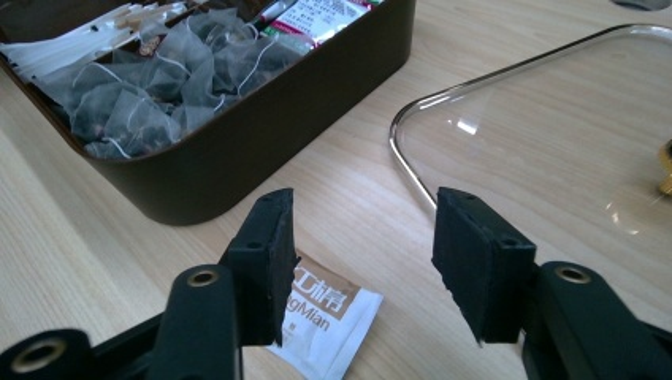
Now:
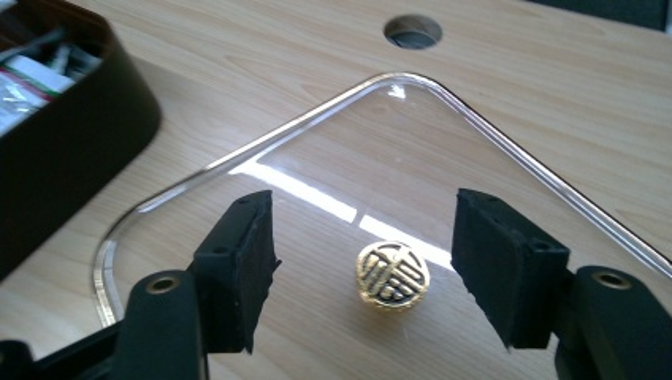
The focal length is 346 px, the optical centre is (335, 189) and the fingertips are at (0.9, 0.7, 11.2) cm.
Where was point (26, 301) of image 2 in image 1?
[331, 161]
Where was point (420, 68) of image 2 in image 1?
[664, 23]
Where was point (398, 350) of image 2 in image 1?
out of view
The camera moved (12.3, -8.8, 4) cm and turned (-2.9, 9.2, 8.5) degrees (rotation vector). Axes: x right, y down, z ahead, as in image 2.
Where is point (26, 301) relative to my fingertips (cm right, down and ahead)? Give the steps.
In image 1: (331, 161)
Lens distortion: small
Without the rotation = (331, 161) rotated by (2.9, -9.2, -8.5) degrees = (269, 148)
Shift in x = 269 − 26 = 243 px
Pixels from centre = 269 − 335 = -66 px
Depth = (focal length × move right − pixels from centre × move ahead) ÷ shift = (346 × 12.3 − (-66) × 4) ÷ 243 = (4255.8 − (-264)) ÷ 243 = 4519.8 ÷ 243 = 18.6 cm
Right of the camera ≈ -16.8 cm
Down from the camera ≈ 6.1 cm
Offset = (right, down, depth) − fingertips = (-16.8, 6.1, 18.6) − (0.9, 0.7, 11.2) = (-17.7, 5.4, 7.4) cm
Between the fingers? no
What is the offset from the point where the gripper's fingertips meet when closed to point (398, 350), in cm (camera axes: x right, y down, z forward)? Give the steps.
In image 1: out of view, so can't triangulate
Estimated depth ≈ 16.6 cm
Right of the camera = (x − centre x) × depth ÷ focal length = (398 − 335) × 16.6 ÷ 346 = 3.0 cm
Down from the camera = (y − centre y) × depth ÷ focal length = (350 − 189) × 16.6 ÷ 346 = 7.7 cm
Offset = (right, down, depth) − fingertips = (3.0, 7.7, 16.6) − (0.9, 0.7, 11.2) = (2.1, 7.0, 5.4) cm
Between the fingers? no
